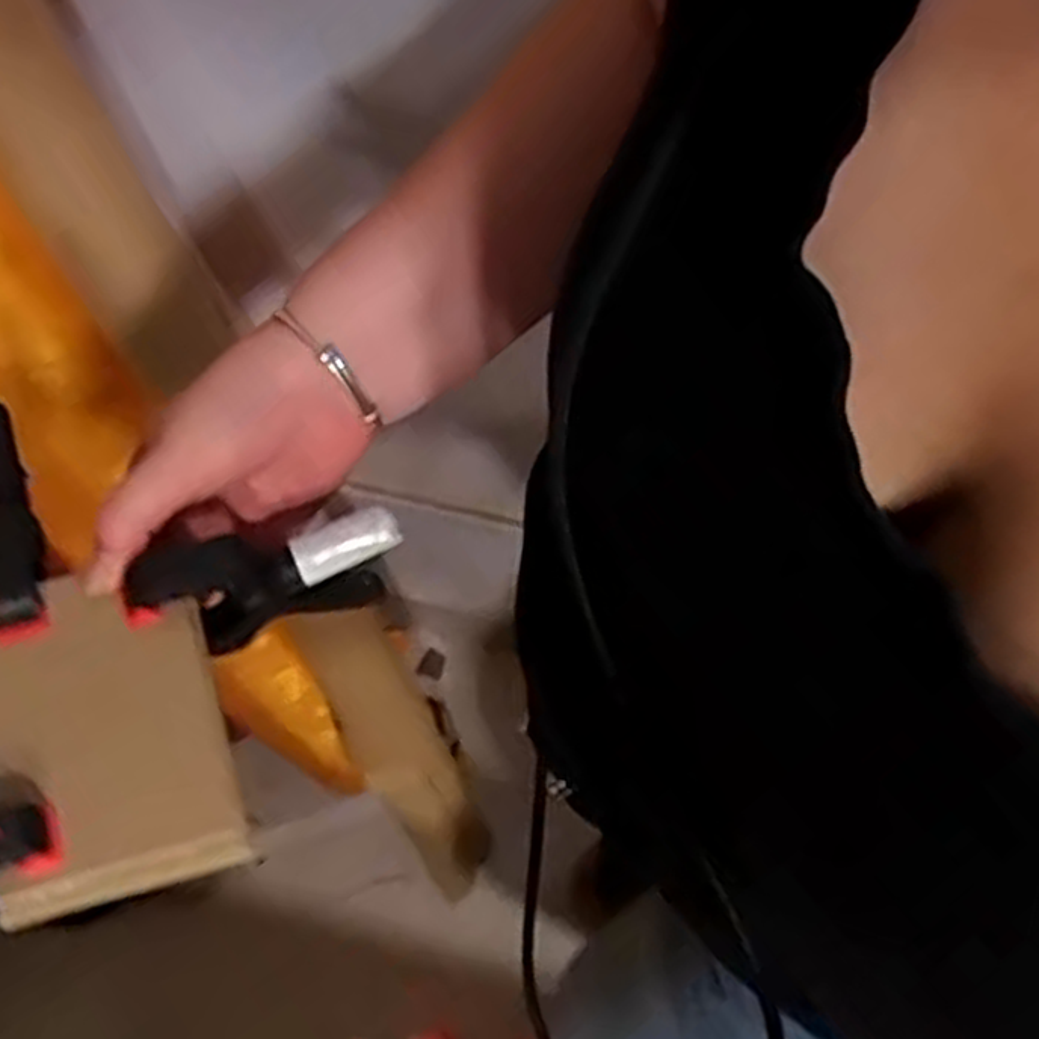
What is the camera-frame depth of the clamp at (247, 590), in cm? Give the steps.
Edges: (127, 572), (401, 542)
True size parallel to the image plane ≈ 11.3 cm
Size in pixels = √((401 - 127)² + (572 - 542)²) = 276 px
Focal length ≈ 1120 px
Depth = focal length × true size / size in pixels = 1120 × 11.3 / 276 = 45.9 cm
